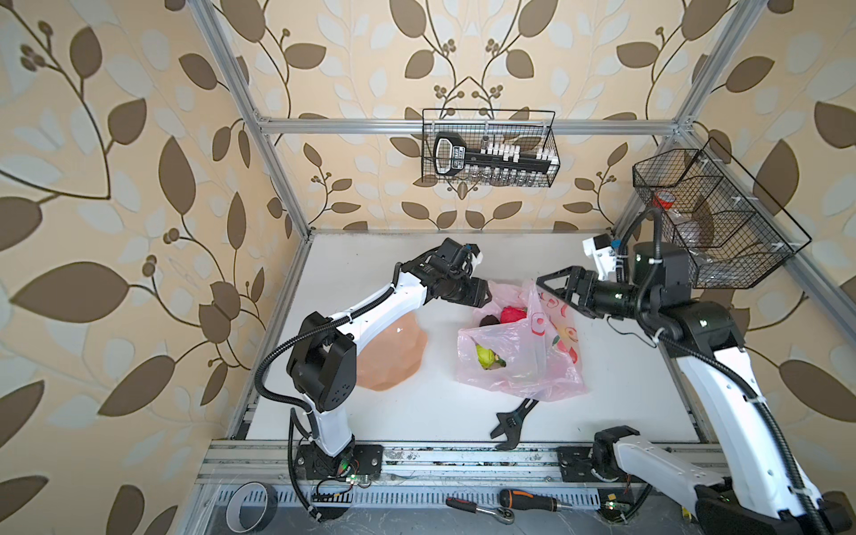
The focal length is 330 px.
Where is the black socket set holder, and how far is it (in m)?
(452, 155), 0.854 m
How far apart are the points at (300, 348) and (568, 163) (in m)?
0.936
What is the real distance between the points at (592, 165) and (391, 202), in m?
0.676
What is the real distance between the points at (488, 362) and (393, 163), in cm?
66.2
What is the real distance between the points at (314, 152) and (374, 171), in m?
0.189
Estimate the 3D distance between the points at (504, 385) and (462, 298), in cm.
26.3
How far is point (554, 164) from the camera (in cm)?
84.1
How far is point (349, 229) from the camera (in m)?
1.253
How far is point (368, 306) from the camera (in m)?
0.518
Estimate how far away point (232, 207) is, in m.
0.852
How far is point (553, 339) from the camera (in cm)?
80.8
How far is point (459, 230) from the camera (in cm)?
126.4
